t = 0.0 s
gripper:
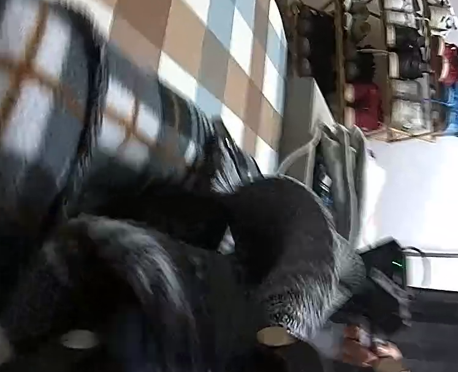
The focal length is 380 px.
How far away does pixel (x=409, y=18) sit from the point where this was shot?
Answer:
about 1.42 metres
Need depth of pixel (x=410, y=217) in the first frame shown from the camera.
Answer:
about 1.54 metres
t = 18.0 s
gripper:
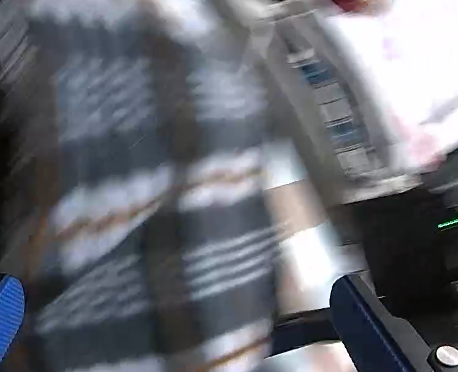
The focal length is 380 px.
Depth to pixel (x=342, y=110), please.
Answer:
about 0.52 metres
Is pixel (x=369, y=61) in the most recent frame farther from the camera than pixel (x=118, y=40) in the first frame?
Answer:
yes
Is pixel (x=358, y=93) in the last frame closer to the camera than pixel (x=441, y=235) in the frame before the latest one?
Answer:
yes
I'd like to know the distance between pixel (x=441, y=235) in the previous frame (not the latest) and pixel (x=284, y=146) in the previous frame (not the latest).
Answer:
about 1.27 metres
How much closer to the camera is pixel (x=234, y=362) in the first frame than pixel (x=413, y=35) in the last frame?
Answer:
1.27 metres
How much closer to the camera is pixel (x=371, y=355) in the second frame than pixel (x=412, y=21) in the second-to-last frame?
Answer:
1.33 metres
